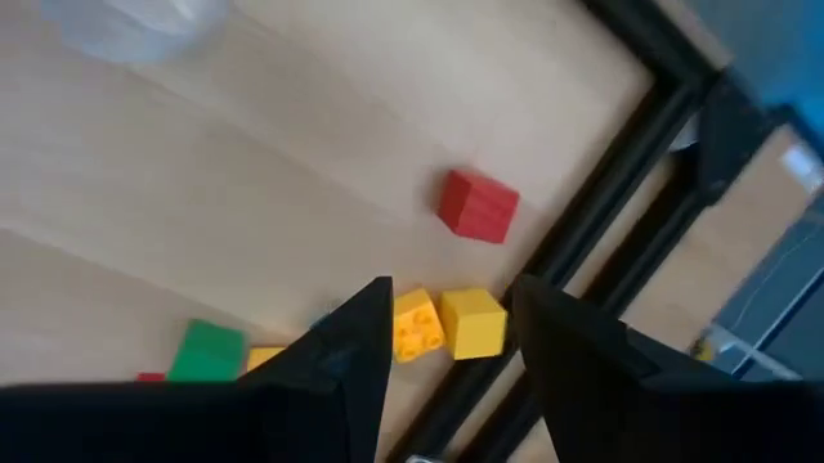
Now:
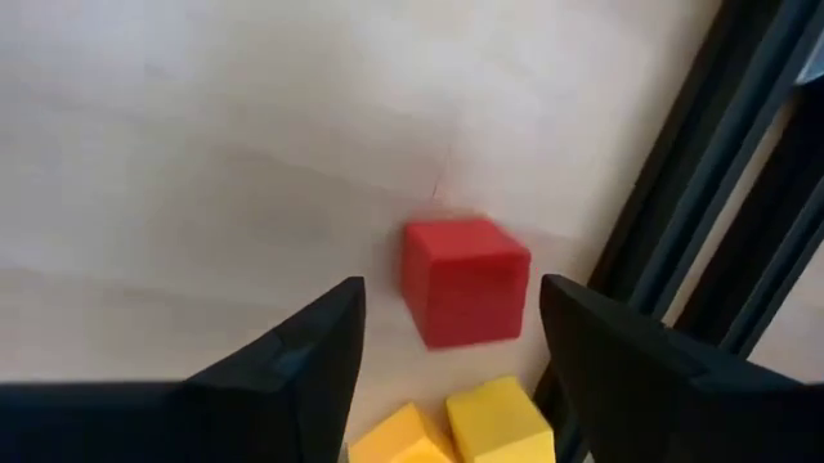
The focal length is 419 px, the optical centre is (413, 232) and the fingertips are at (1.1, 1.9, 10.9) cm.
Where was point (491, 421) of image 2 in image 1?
[470, 303]
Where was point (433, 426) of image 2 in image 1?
[432, 304]
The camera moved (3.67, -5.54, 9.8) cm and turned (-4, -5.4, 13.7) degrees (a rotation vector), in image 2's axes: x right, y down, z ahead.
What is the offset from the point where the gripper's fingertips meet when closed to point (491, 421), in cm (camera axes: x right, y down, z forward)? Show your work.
In image 1: (470, 303)
Lens distortion: small
Without the rotation = (470, 303) rotated by (4, 5.4, -13.7) degrees = (522, 254)
Disparity in y = 254 - 421 = -167 px
Pixels from centre = 254 - 232 = 22 px
Depth = (focal length * move down - pixels from centre * move ahead) / disparity = (419 * (-5.54) - 22 * 9.8) / (-167) = (-2321.26 - 215.6) / (-167) = -2536.86 / (-167) = 15.2 cm
Right of the camera = (x - centre x) * depth / focal length = (491 - 413) * 15.2 / 419 = 2.8 cm
Down from the camera = (y - centre y) * depth / focal length = (421 - 232) * 15.2 / 419 = 6.9 cm
From the fingertips = (right, down, depth) - fingertips = (2.8, 6.9, 15.2) - (1.1, 1.9, 10.9) = (1.7, 5.0, 4.3) cm
Would the fingertips close on that exact spot? no
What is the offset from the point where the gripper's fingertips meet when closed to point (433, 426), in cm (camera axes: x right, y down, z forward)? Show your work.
In image 1: (432, 304)
Lens distortion: small
Without the rotation = (432, 304) rotated by (4, 5.4, -13.7) degrees = (484, 264)
Disparity in y = 264 - 426 = -162 px
Pixels from centre = 264 - 232 = 32 px
Depth = (focal length * move down - pixels from centre * move ahead) / disparity = (419 * (-5.54) - 32 * 9.8) / (-162) = (-2321.26 - 313.6) / (-162) = -2634.86 / (-162) = 16.3 cm
Right of the camera = (x - centre x) * depth / focal length = (433 - 413) * 16.3 / 419 = 0.8 cm
Down from the camera = (y - centre y) * depth / focal length = (426 - 232) * 16.3 / 419 = 7.5 cm
From the fingertips = (right, down, depth) - fingertips = (0.8, 7.5, 16.3) - (1.1, 1.9, 10.9) = (-0.3, 5.6, 5.4) cm
Would the fingertips close on that exact spot? no
